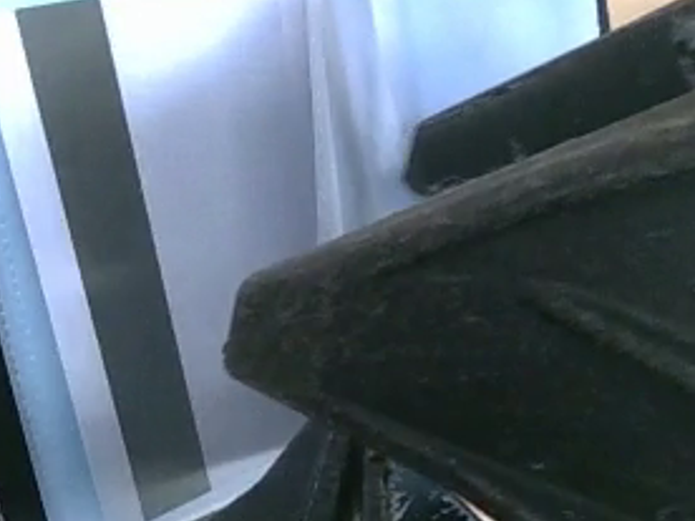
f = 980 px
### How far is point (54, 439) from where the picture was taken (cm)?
Roughly 15.7cm.

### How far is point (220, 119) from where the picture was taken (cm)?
Roughly 16.2cm.

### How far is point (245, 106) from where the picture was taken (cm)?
Roughly 16.4cm.

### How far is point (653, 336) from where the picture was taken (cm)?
Roughly 8.8cm.

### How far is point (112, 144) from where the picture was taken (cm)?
Roughly 15.3cm.

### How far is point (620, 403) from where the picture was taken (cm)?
Roughly 9.1cm.

